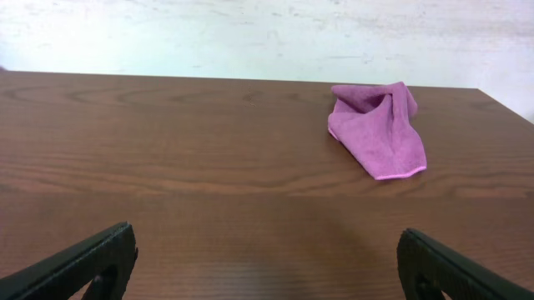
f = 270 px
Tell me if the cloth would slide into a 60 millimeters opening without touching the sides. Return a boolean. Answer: false
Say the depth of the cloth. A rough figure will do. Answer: approximately 392 millimeters
